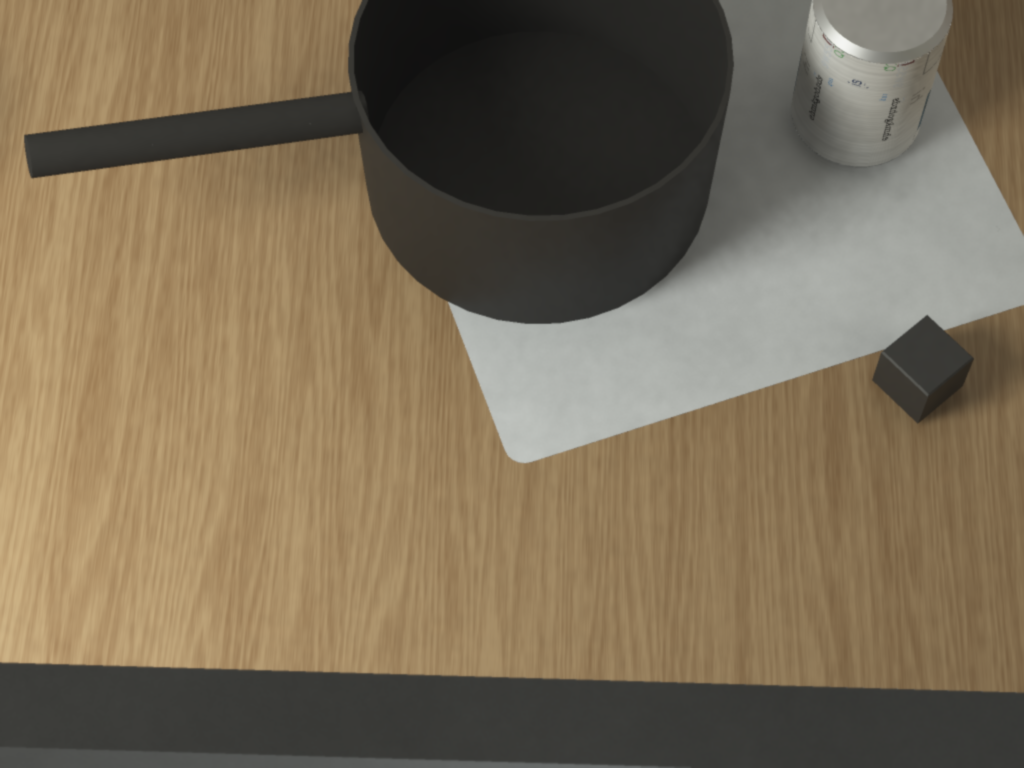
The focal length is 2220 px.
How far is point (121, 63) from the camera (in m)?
1.28
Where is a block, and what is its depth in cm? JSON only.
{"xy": [922, 369], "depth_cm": 115.8}
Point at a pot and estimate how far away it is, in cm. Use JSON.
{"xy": [497, 143], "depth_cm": 125.5}
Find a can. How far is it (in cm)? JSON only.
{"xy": [867, 76], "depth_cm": 117.0}
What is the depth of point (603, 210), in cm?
110.7
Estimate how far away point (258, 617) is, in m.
1.13
